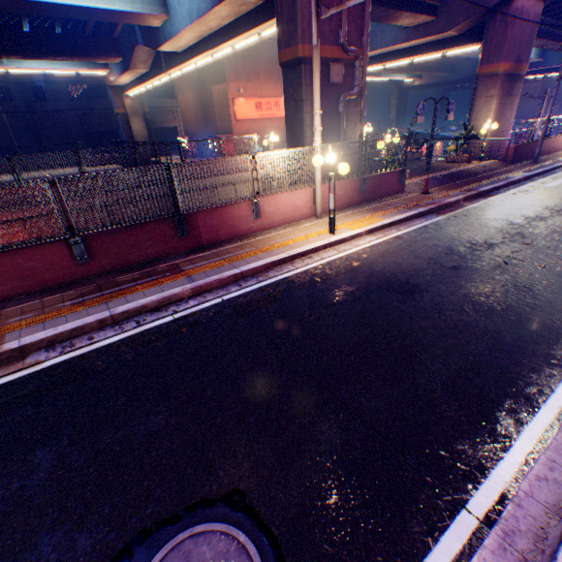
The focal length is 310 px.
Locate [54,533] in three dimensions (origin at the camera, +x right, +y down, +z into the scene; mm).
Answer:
(-2061, 2311, 2851)

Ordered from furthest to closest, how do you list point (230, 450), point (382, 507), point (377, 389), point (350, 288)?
1. point (350, 288)
2. point (377, 389)
3. point (230, 450)
4. point (382, 507)

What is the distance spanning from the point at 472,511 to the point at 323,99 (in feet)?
39.3

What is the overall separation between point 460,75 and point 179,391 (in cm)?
5918

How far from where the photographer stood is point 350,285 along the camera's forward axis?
21.8 ft

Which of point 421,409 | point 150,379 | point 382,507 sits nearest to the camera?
point 382,507

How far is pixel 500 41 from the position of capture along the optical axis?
16.6m

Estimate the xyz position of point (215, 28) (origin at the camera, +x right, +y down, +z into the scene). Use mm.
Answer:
(-3003, -11713, 14857)

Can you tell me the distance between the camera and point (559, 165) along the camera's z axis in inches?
664

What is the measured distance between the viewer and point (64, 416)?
13.4ft

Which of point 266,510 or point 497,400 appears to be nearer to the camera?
point 266,510

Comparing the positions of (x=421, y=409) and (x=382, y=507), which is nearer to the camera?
(x=382, y=507)

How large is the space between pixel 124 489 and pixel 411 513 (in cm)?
280

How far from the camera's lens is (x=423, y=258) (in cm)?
763

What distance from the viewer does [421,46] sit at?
20.8m

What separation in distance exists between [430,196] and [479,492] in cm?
1182

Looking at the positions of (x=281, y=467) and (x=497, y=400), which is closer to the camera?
(x=281, y=467)

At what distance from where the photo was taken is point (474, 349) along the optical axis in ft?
15.0

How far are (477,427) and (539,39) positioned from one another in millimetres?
36867

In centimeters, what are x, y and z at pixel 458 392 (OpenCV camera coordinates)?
(229, 144, 386)

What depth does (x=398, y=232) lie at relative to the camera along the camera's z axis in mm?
9486

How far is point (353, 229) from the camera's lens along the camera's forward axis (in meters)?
9.36

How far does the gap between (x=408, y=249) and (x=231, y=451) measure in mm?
6787
